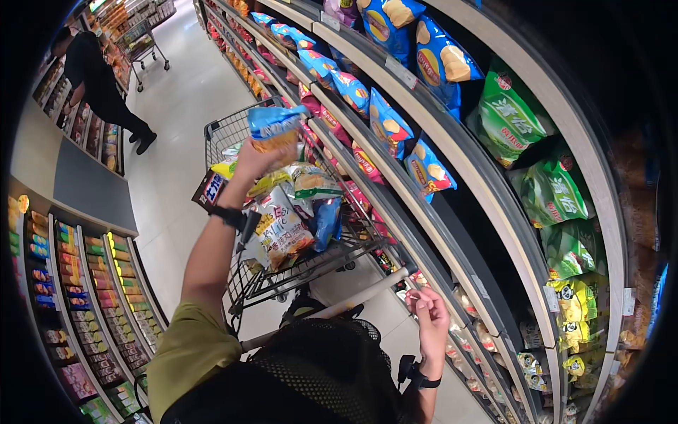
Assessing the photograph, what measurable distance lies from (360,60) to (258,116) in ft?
0.913

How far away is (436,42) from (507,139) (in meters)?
0.210

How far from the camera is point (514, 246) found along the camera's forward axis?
36.1 cm

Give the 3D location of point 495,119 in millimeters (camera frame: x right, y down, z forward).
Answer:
(269, -152, 288)

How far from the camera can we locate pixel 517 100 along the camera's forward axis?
0.223 m

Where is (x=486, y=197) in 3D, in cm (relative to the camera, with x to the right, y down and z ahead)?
(30.2, -1.8, 38.0)

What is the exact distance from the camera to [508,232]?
0.363 meters

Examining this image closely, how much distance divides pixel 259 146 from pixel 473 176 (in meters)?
0.459

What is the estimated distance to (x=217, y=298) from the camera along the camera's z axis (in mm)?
305

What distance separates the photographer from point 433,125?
1.335 feet

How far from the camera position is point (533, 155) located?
14.71 inches

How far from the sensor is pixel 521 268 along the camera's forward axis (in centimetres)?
35.9

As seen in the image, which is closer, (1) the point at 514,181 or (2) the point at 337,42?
(1) the point at 514,181

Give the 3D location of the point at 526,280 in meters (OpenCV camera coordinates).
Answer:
(0.442, 0.177, 0.355)

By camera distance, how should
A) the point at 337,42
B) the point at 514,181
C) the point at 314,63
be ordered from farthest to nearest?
the point at 314,63 > the point at 337,42 > the point at 514,181

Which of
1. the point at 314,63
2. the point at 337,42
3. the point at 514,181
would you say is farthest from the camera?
the point at 314,63

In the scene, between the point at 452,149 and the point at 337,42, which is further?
the point at 337,42

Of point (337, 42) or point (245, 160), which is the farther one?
point (337, 42)

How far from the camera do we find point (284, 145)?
1.512 feet

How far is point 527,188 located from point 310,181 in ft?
1.870

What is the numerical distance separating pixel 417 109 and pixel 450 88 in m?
0.108

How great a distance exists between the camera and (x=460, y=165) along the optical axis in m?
0.401

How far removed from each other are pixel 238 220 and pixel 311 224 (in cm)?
33.5
